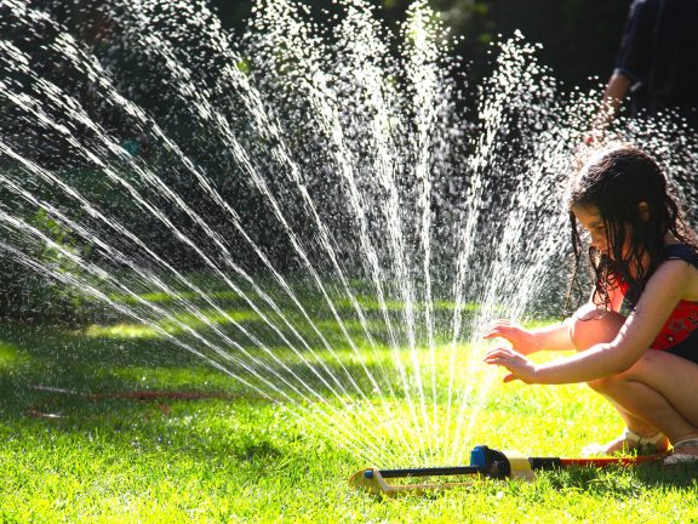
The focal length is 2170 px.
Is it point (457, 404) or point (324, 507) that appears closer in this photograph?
point (324, 507)

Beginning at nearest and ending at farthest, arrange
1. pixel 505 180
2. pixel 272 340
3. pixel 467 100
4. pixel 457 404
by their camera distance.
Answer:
pixel 457 404 → pixel 272 340 → pixel 505 180 → pixel 467 100

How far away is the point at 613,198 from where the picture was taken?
628 cm

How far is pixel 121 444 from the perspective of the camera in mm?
6864

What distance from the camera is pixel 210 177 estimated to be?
1916 cm

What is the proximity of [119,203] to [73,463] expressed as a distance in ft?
34.5

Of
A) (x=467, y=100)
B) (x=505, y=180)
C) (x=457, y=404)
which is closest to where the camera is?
(x=457, y=404)

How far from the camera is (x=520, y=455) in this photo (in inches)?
237

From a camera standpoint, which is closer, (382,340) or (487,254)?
(382,340)

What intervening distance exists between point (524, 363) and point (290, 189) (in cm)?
1395

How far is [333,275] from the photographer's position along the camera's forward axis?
1773cm

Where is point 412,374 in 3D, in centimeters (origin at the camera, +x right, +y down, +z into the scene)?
(29, 51, 988)

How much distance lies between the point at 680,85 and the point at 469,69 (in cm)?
1674

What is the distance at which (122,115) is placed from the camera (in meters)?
19.9

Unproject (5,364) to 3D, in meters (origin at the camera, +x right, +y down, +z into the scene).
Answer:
(-1.56, 0.47, 9.84)

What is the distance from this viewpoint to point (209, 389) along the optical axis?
9081mm

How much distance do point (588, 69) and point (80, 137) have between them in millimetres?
11167

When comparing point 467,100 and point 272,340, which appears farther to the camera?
point 467,100

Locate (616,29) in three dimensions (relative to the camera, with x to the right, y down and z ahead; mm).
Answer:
(3405, -2958, 27707)

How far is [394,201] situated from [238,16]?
12.2 meters

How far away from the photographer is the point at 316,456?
21.7 ft

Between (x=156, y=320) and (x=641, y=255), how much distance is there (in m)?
6.62

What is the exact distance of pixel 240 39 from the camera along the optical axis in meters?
26.1
